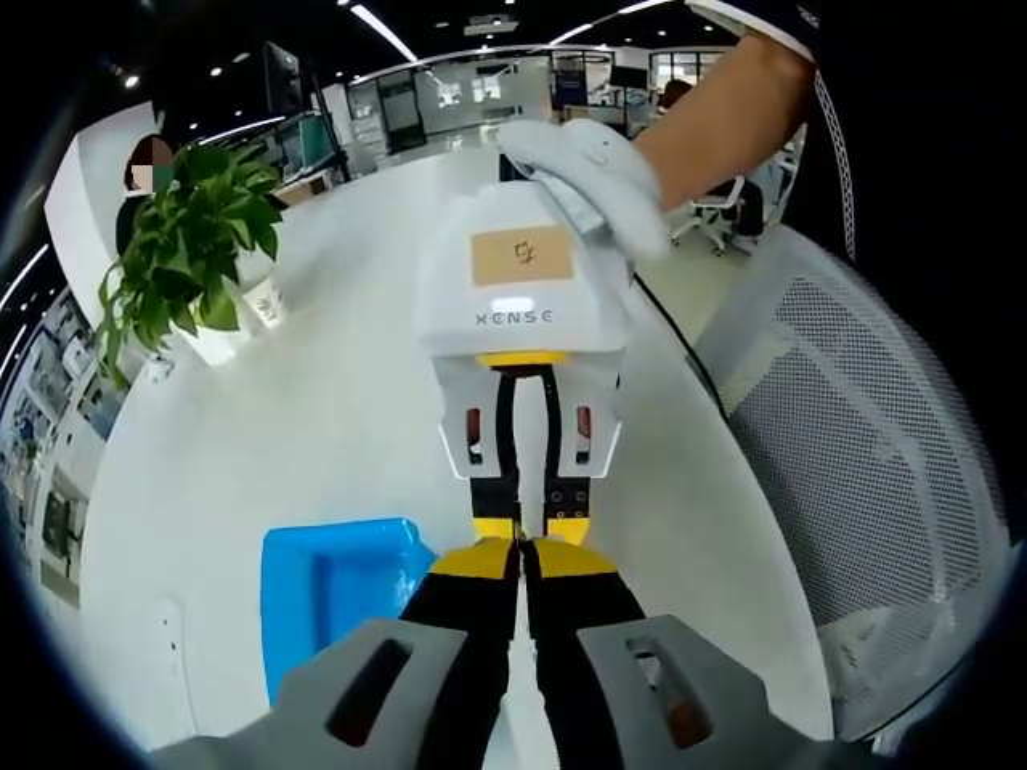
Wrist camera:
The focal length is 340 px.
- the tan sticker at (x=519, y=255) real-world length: 2.6 centimeters
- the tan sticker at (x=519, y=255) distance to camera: 8.3 centimeters
